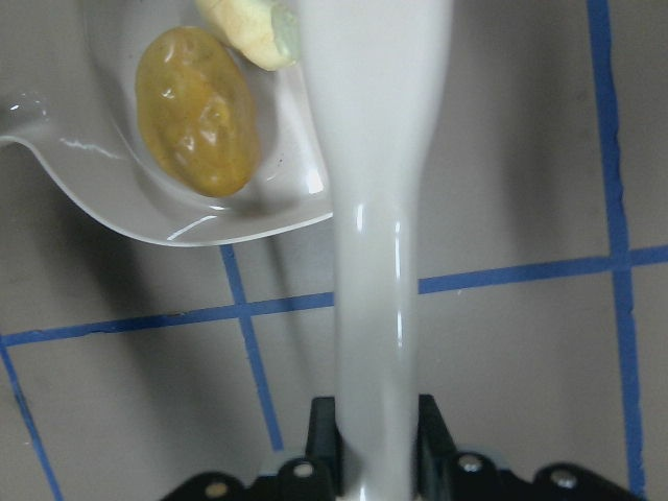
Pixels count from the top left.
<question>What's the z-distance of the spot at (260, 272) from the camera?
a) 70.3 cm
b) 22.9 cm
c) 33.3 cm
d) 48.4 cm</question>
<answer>c) 33.3 cm</answer>
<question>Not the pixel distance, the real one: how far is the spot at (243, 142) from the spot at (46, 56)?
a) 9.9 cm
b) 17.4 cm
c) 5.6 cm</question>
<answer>b) 17.4 cm</answer>
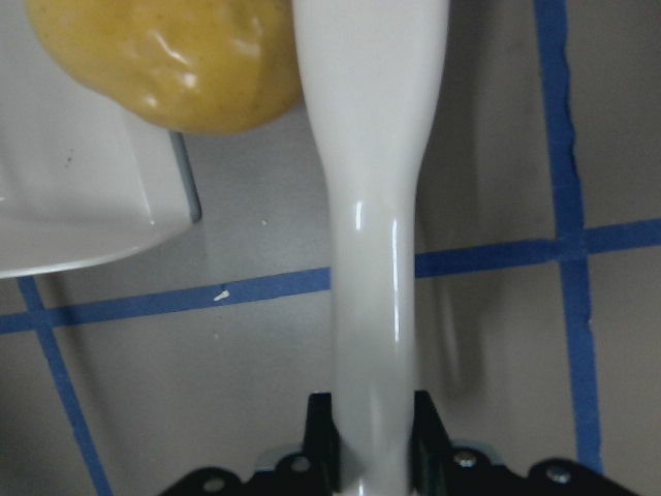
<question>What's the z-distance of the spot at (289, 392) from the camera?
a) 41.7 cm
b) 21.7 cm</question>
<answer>b) 21.7 cm</answer>
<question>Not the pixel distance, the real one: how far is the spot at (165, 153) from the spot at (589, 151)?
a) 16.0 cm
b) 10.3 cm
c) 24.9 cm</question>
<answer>a) 16.0 cm</answer>
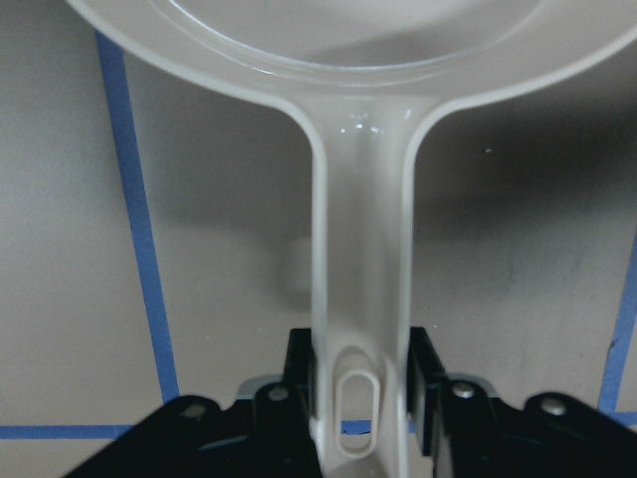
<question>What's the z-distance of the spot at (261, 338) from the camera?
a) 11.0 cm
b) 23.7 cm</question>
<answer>b) 23.7 cm</answer>
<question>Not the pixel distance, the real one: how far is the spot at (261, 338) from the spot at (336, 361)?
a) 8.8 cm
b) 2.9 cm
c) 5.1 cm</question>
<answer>a) 8.8 cm</answer>
